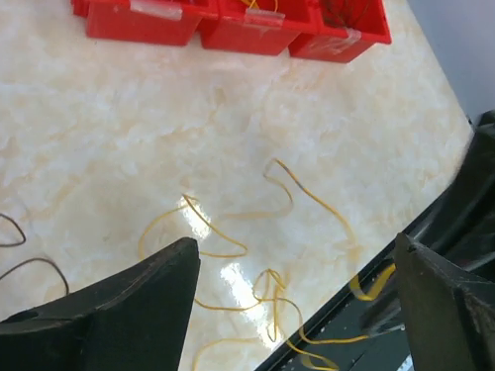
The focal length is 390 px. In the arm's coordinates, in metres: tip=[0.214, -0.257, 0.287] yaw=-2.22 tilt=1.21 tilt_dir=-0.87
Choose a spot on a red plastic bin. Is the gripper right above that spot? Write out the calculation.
Red plastic bin: at (155, 15)
Where the gripper would land: (153, 282)
Gap right in the picture ≈ -0.039 m
Gap up in the picture ≈ 0.227 m
Picture right, in the arm's axes = (cos(yaw), sin(yaw)) = (cos(-2.22), sin(-2.22)) = (-0.605, -0.797)
Picture up, in the arm's axes = (-sin(yaw), cos(yaw)) = (0.797, -0.605)
Move = gap right · picture right + gap up · picture up = -0.039 · (-0.605, -0.797) + 0.227 · (0.797, -0.605) = (0.205, -0.106) m
Goal = tip + move = (0.214, -0.257) + (0.205, -0.106) = (0.419, -0.363) m
Distance to move = √(0.205² + (-0.106)²) = 0.231 m
Lined up (within 0.02 m)? 0.231 ≥ 0.02, so no
